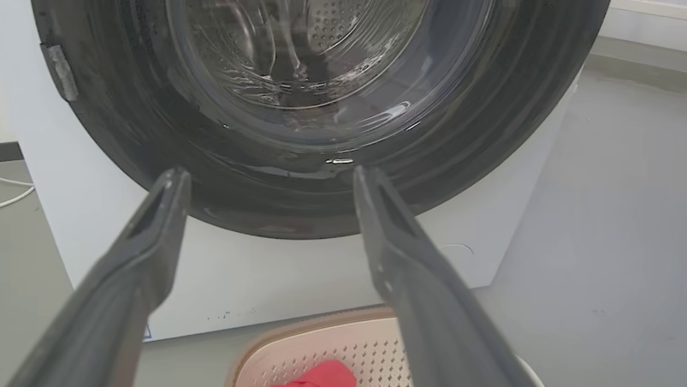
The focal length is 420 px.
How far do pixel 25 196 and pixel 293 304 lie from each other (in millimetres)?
679

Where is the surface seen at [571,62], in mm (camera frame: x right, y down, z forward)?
(224, -131, 435)

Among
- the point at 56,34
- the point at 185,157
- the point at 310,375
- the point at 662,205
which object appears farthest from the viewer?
the point at 662,205

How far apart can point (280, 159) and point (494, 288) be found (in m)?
0.479

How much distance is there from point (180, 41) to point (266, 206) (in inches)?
7.69

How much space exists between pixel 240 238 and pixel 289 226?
0.076 meters

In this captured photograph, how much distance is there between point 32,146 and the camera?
1.188ft

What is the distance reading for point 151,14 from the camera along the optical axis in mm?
324

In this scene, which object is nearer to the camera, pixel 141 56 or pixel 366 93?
pixel 141 56

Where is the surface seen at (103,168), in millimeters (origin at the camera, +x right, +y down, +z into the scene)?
(-244, -24, 398)

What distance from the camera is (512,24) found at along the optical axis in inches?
16.39

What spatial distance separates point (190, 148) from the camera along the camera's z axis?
0.397 m

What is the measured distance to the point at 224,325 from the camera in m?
0.606

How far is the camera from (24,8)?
0.947ft

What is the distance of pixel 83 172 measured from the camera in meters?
0.394

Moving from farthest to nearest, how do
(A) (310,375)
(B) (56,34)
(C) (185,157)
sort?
1. (A) (310,375)
2. (C) (185,157)
3. (B) (56,34)

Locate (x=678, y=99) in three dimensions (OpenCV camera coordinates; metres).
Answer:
(1.048, -0.297, 1.415)

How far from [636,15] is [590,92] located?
1.337 ft

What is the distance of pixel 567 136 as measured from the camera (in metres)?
1.179

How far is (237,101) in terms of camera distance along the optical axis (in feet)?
1.403

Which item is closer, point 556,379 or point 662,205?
point 556,379

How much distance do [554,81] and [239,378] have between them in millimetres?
454

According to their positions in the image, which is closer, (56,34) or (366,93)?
(56,34)
